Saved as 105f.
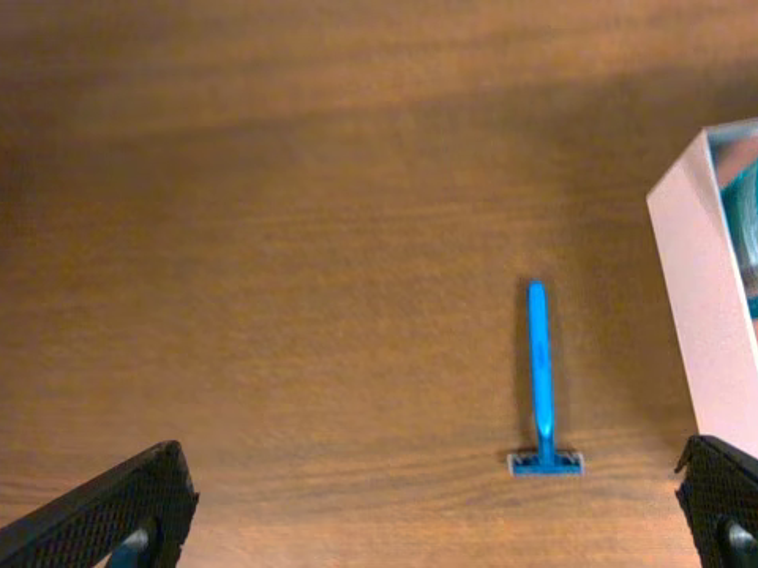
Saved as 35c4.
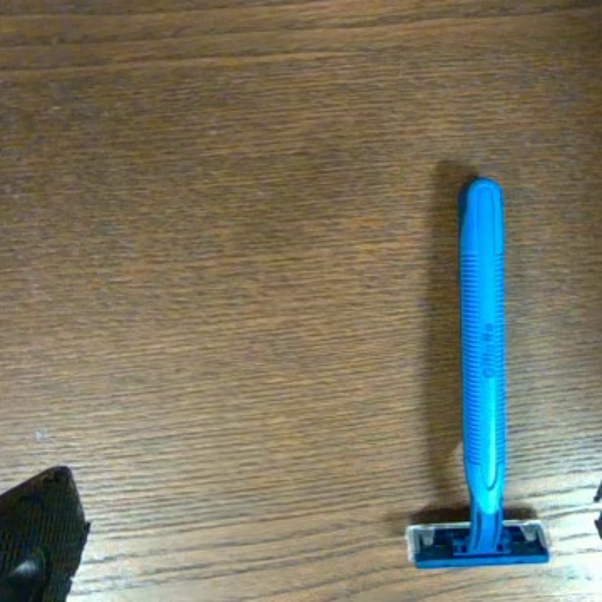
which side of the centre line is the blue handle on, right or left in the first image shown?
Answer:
Right
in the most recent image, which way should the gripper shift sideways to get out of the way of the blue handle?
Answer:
Left
